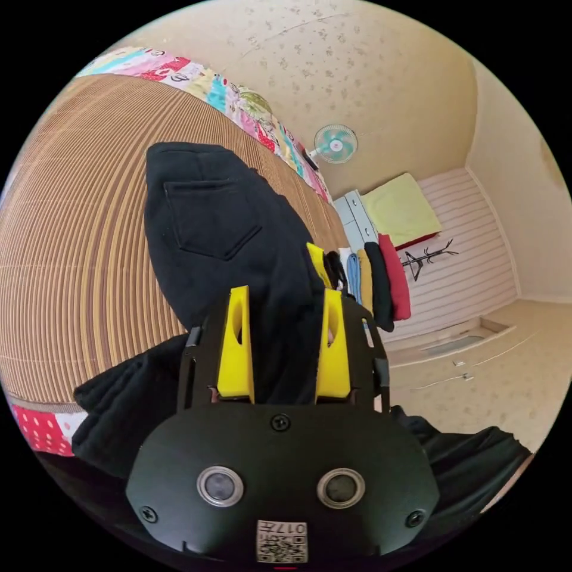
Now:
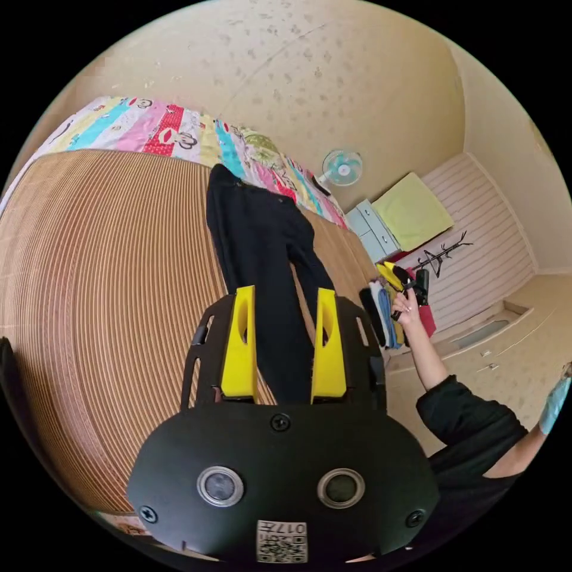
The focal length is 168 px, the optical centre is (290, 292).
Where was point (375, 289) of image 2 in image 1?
[344, 254]
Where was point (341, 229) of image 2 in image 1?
[321, 199]
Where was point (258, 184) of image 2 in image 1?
[237, 125]
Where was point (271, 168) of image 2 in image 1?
[257, 120]
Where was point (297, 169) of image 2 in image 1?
[288, 136]
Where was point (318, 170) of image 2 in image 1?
[310, 143]
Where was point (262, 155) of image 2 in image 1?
[251, 108]
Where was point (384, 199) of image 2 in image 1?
[374, 193]
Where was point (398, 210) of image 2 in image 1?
[387, 206]
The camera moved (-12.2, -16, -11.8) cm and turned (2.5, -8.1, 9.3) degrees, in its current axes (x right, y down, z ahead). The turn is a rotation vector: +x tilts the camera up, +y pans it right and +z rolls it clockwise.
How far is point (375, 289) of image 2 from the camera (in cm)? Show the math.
Same point in image 1: (344, 254)
Lens distortion: too large to triangulate
Depth by eye: about 76.6 cm
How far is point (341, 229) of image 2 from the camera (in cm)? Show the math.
Same point in image 1: (321, 199)
Lens distortion: too large to triangulate
Depth by eye: about 107.0 cm
